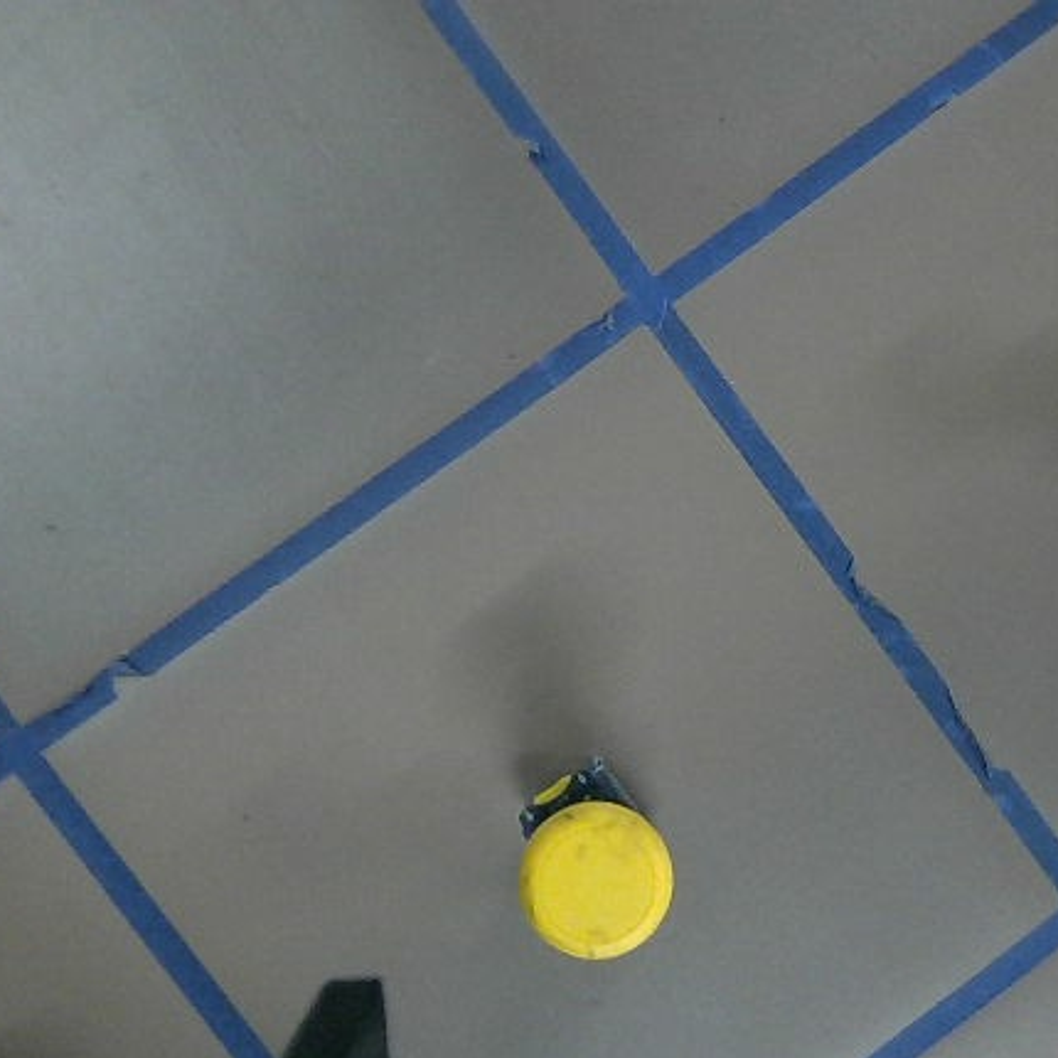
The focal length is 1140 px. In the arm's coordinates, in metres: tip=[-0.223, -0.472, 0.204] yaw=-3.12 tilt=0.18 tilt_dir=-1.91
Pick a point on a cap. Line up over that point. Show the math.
Cap: at (596, 862)
Spot straight below the gripper: (660, 853)
Gap right in the image ≈ -0.015 m
Gap up in the image ≈ -0.001 m
Image right, in the arm's axes = (cos(yaw), sin(yaw)) = (cos(-3.12), sin(-3.12)) = (-1.000, -0.022)
Image up, in the arm's axes = (-sin(yaw), cos(yaw)) = (0.022, -1.000)
Move = gap right × image right + gap up × image up = -0.015 × (-1.000, -0.022) + (-0.001) × (0.022, -1.000) = (0.015, 0.001) m
Target = tip + move = (-0.223, -0.472) + (0.015, 0.001) = (-0.208, -0.471) m
Distance to move = √(0.015² + 0.001²) = 0.015 m
Lined up to begin with (within 0.02 m)? 0.015 < 0.02, so yes
